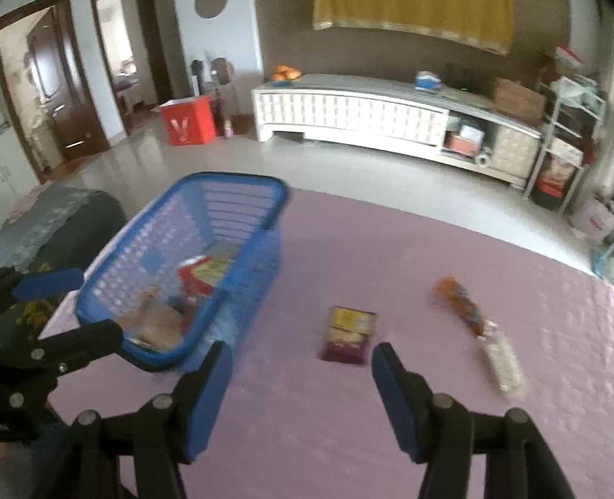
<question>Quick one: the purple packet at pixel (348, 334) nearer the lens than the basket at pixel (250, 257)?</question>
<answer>no</answer>
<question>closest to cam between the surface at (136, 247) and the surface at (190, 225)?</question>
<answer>the surface at (136, 247)</answer>
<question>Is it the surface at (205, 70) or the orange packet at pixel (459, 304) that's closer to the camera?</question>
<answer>the orange packet at pixel (459, 304)</answer>
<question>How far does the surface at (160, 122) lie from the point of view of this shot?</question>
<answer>~2.467 meters</answer>
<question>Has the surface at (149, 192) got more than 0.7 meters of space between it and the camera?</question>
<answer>yes</answer>
